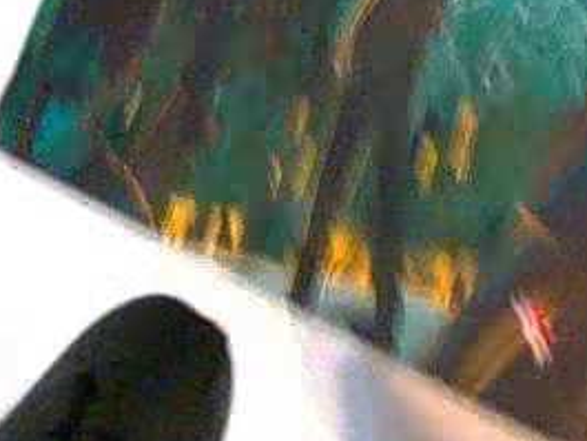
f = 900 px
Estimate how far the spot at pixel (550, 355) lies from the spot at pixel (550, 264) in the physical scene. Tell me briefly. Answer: ~1.1 centimetres
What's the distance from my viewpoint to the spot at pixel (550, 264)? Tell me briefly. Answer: 10.9 centimetres from the camera.
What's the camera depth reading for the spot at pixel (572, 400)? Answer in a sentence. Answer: I'd estimate 10.4 centimetres.
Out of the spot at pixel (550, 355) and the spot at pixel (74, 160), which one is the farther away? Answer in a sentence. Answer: The farther one is the spot at pixel (74, 160).
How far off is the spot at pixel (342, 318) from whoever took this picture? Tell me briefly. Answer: Somewhere near 13.9 centimetres.
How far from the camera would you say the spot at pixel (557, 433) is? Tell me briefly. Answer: Around 10.6 centimetres.
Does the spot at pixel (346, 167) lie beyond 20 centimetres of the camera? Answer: no
